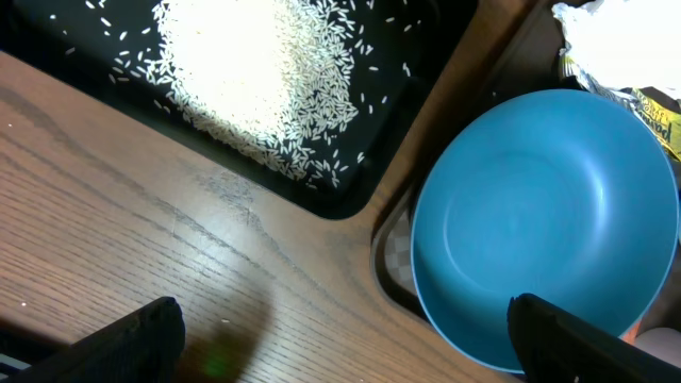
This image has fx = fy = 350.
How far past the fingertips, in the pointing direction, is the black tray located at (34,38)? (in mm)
172 millimeters
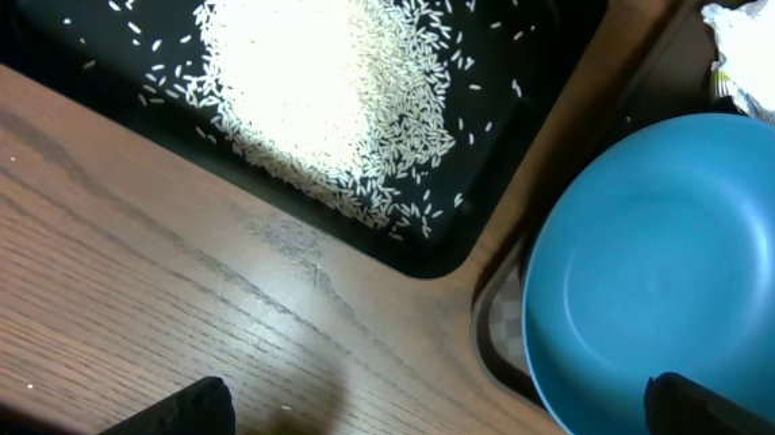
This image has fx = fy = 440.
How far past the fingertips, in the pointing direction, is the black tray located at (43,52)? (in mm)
171 millimeters
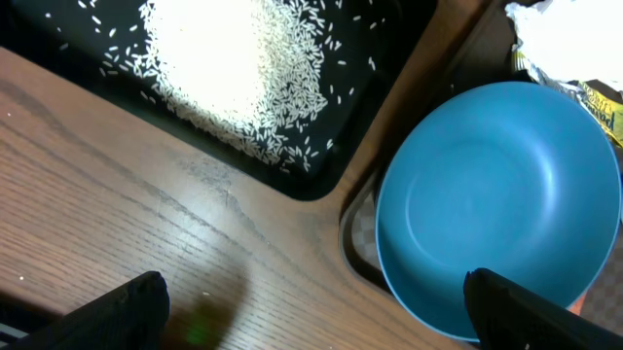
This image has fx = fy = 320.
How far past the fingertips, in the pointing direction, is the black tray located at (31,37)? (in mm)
171 millimeters
